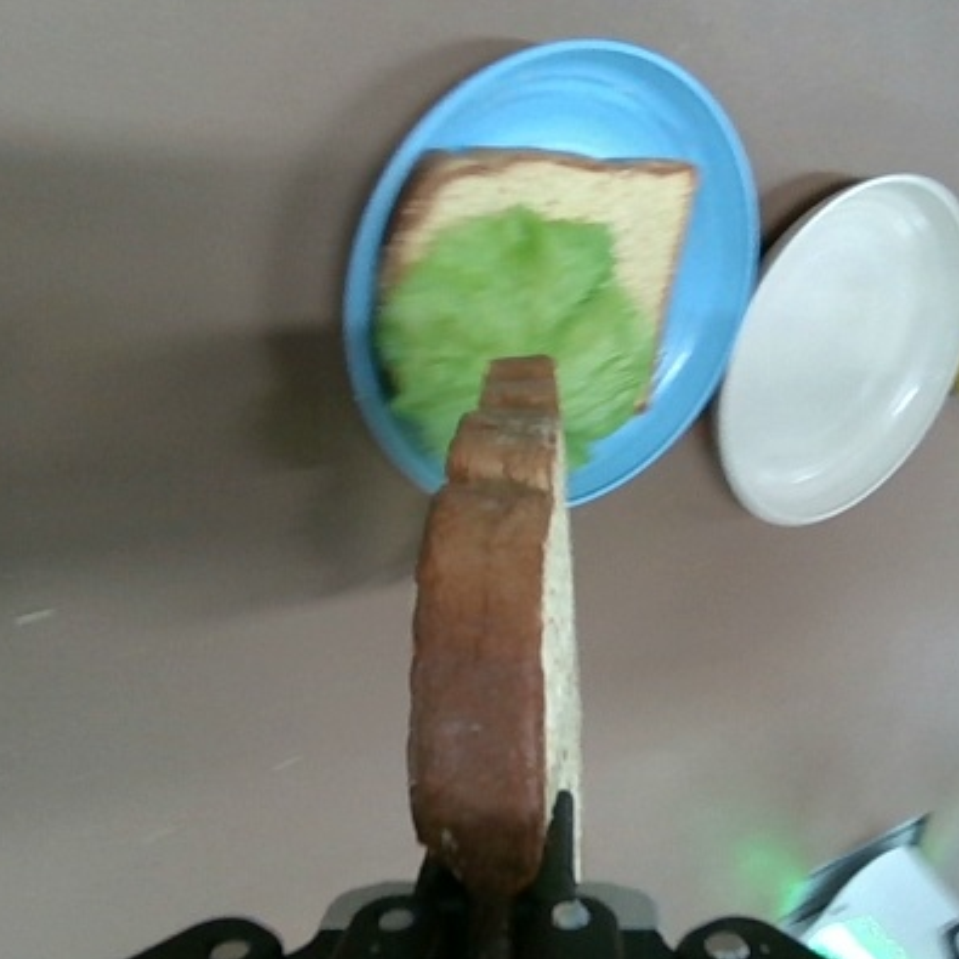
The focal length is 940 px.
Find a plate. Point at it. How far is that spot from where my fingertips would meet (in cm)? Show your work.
Where the fingertips would meet: at (504, 844), depth ~ 16.4 cm
Plate: at (850, 355), depth ~ 55.1 cm
Ahead = object depth - fingertip depth = 55.1 - 16.4 = 38.7 cm
Right of the fingertips ~ 17.9 cm
Down from the fingertips ~ -14.0 cm
Total distance = sqrt(ahead**2 + right**2 + down**2) = sqrt(38.7**2 + 17.9**2 + (-14.0)**2) = 44.9 cm
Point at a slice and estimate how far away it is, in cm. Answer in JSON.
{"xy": [494, 671], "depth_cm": 12.3}
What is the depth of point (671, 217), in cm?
40.8
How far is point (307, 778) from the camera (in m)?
0.455
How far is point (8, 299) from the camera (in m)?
0.299
